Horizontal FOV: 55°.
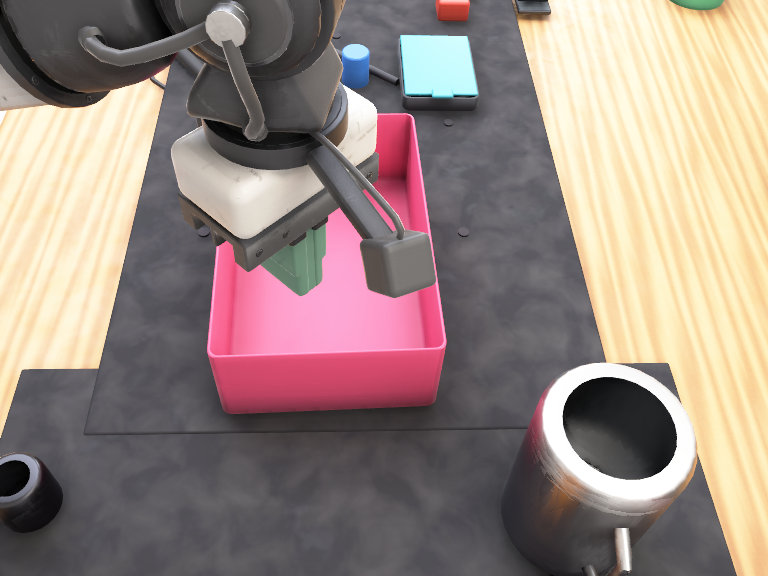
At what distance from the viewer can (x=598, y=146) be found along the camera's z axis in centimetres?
104.3

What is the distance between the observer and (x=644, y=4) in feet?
4.19

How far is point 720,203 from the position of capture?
38.63 inches

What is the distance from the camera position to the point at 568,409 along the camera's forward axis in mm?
660

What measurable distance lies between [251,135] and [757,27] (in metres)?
1.22

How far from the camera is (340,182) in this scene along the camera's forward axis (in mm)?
327

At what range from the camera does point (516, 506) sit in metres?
0.64

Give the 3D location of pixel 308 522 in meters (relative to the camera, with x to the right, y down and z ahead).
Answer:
(-0.071, 0.219, 0.688)

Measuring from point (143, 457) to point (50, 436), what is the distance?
0.10 meters

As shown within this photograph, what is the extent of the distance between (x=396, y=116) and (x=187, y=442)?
445 mm

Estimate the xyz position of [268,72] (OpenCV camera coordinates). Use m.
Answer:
(-0.046, -0.086, 0.294)

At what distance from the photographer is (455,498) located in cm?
70.8

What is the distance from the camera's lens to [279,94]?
30.9 centimetres

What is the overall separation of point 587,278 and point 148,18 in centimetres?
70.0

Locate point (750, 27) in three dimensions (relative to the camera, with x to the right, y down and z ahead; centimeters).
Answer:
(62.0, -44.1, 124.7)

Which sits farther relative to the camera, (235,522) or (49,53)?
(235,522)

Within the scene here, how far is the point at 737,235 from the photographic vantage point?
94.6 cm

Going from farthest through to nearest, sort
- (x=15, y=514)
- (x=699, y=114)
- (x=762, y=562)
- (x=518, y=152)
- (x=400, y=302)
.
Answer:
(x=699, y=114) > (x=518, y=152) > (x=400, y=302) > (x=762, y=562) > (x=15, y=514)

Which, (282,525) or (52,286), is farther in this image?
(52,286)

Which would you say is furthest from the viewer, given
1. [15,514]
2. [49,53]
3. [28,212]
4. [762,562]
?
[28,212]

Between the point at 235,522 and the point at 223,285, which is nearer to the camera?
the point at 235,522

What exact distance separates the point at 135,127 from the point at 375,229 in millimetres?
813

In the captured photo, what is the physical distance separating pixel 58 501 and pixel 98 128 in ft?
1.81
